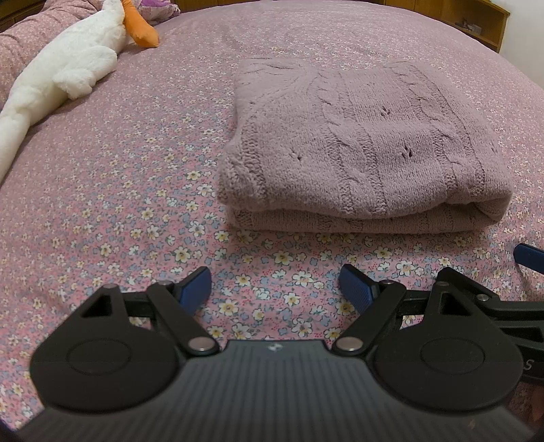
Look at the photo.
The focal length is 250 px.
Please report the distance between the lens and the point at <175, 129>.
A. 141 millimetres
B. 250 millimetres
B.

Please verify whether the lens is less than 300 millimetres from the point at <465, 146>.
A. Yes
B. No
A.

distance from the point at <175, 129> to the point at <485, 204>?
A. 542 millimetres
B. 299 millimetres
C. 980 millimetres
B.

